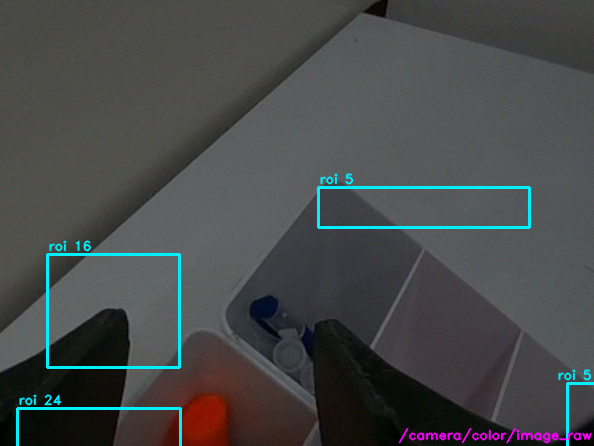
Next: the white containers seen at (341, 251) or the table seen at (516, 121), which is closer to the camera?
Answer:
white containers
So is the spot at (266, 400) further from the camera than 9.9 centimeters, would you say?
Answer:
Yes.
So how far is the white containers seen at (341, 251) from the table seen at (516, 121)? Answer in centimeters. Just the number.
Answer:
35.2
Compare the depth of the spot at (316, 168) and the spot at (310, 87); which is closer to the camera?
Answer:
spot at (316, 168)
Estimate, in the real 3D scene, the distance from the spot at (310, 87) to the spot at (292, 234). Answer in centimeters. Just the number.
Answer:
36.6
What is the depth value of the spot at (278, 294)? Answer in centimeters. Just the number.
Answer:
24.2
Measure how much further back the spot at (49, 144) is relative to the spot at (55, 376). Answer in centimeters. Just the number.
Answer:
23.8
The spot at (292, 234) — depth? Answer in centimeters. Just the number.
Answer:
23.8
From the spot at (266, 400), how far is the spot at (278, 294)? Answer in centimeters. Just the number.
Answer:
5.0
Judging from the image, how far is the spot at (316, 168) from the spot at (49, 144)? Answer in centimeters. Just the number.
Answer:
21.9
